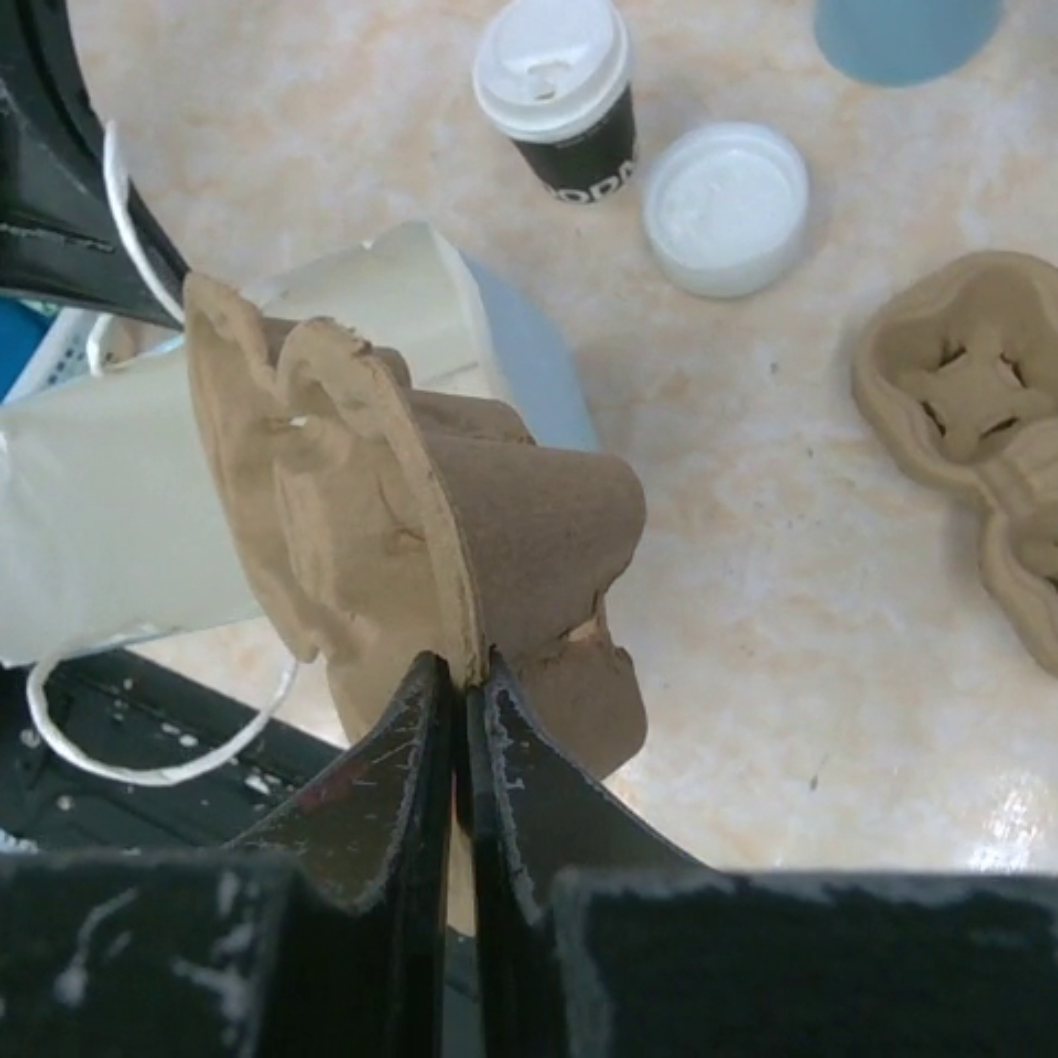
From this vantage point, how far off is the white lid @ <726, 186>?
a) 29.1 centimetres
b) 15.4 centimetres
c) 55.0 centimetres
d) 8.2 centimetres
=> c) 55.0 centimetres
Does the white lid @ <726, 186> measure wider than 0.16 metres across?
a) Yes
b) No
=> b) No
